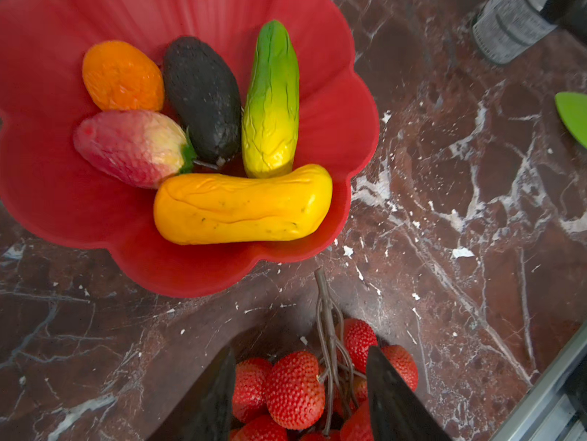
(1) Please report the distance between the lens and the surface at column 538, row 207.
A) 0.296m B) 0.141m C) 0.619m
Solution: A
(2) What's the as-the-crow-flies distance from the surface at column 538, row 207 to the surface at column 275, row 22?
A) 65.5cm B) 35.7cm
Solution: B
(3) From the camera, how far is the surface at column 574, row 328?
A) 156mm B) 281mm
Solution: B
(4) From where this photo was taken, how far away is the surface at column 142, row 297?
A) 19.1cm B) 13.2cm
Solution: A
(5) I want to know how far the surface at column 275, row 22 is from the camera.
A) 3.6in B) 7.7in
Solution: B
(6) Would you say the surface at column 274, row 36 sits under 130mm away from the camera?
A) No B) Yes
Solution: A
